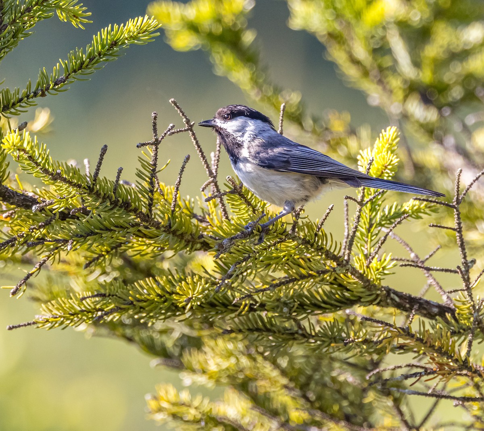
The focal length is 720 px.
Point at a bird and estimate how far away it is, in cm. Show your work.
Position in the image: (285, 162)
Endpoints: (198, 124), (444, 195)
Size in pixels = sqrt((444 - 198)**2 + (195 - 124)**2) = 256 px
Physical size ~ 13.3 cm
Distance = focal length * physical size / size in pixels = 720 * 13.3 / 256 = 37.4 cm
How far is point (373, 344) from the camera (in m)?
0.27
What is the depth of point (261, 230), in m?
0.27
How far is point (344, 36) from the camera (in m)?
0.40
